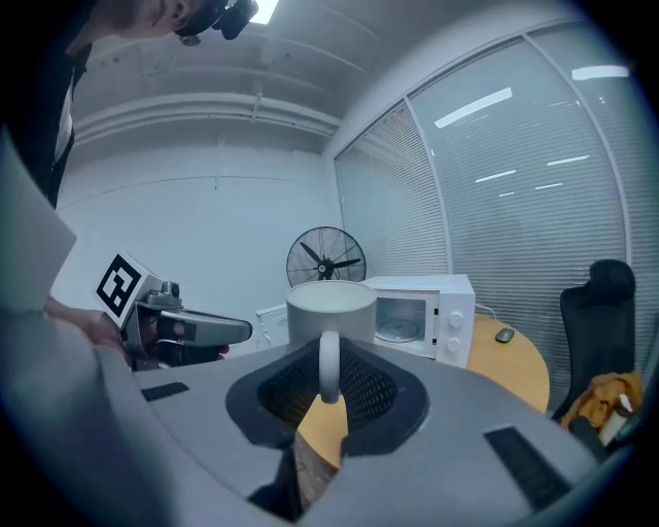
closest to cam between point column 409, row 254 and point column 238, row 261?
point column 409, row 254

Report the depth value at point column 417, row 151. Roughly is fine.
0.9m

Point column 312, row 191: how much farther than point column 226, row 244? Roughly is fine.
0.5m

Q: distance between point column 409, row 254 and point column 339, row 254? Roughly is fine.
0.6m

I want to know how far point column 270, row 299 is from the camera. Roughly is fine.
1.5m

From where this photo was taken, how far away is point column 339, row 254? Roughly is fine.
1.4m

